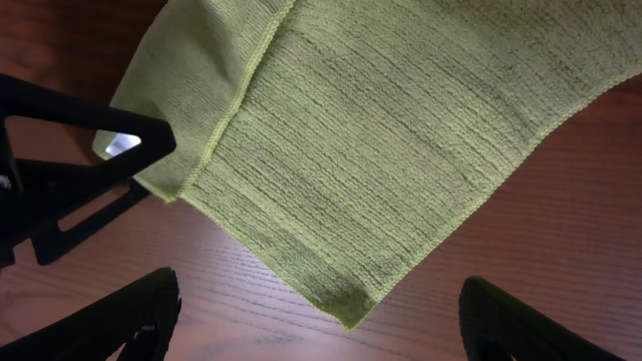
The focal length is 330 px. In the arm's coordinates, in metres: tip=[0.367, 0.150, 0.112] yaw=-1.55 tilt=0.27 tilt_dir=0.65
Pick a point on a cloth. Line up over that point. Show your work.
Cloth: pixel (359, 110)
Going straight down, the gripper lands at: (348, 195)
Error right in the picture ≈ 0.005 m
Error up in the picture ≈ 0.053 m
Picture right, in the arm's axes = (cos(yaw), sin(yaw)) = (cos(-1.55), sin(-1.55)) = (0.021, -1.000)
Picture up, in the arm's axes = (-sin(yaw), cos(yaw)) = (1.000, 0.021)
Move = error right × picture right + error up × picture up = 0.005 × (0.021, -1.000) + 0.053 × (1.000, 0.021) = (0.053, -0.004) m
Goal = tip + move = (0.367, 0.150) + (0.053, -0.004) = (0.420, 0.146) m
Distance to move = √(0.053² + (-0.004)²) = 0.053 m
Lined up already (within 0.02 m)? 0.053 ≥ 0.02, so no
